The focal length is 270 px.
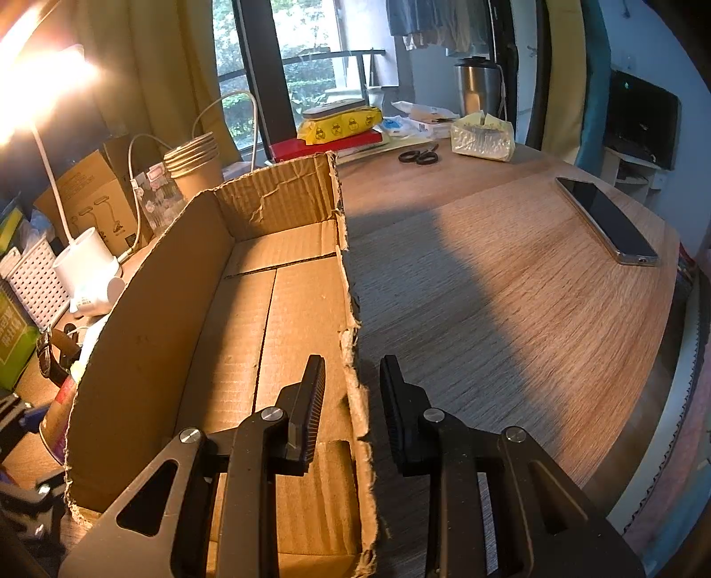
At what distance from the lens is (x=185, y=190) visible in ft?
0.936

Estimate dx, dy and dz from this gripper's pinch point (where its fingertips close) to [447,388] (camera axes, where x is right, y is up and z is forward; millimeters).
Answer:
(49, -14, -1)

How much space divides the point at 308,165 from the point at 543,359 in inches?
8.95

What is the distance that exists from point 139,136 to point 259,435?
500 mm

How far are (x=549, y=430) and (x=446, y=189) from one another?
0.872 feet

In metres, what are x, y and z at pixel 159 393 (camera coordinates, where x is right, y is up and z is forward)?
(-0.113, -0.060, 0.124)

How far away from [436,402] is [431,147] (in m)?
0.411

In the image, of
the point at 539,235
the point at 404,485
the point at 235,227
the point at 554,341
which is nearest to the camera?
the point at 404,485

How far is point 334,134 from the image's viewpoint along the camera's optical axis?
0.383 metres

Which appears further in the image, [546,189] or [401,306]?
[546,189]

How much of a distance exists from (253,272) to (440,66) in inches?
98.18

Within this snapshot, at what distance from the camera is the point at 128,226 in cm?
29.7

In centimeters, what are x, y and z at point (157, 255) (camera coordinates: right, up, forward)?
(-13.1, 2.4, 15.0)

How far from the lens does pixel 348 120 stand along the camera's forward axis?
0.377m

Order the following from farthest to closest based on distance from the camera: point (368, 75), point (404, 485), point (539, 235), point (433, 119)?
point (368, 75) → point (433, 119) → point (539, 235) → point (404, 485)

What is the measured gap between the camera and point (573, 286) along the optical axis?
15.6cm

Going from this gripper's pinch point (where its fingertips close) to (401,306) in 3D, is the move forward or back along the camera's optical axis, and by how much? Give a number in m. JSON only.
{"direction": "forward", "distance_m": 0.044}

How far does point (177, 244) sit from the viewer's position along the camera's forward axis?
17.3cm

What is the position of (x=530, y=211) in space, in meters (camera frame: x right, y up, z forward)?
(0.186, 0.082, 0.232)

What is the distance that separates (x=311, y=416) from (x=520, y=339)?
0.422 ft

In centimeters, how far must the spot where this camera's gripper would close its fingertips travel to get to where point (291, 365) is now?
4.2

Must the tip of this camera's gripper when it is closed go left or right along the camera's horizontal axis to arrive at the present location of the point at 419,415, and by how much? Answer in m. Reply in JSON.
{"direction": "right", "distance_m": 0.020}

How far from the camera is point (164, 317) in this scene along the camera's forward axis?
0.478 feet

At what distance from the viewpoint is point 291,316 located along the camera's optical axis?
177mm

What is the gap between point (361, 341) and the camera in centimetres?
15.8

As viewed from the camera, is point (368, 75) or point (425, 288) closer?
point (425, 288)

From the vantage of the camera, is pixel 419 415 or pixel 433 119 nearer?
pixel 419 415
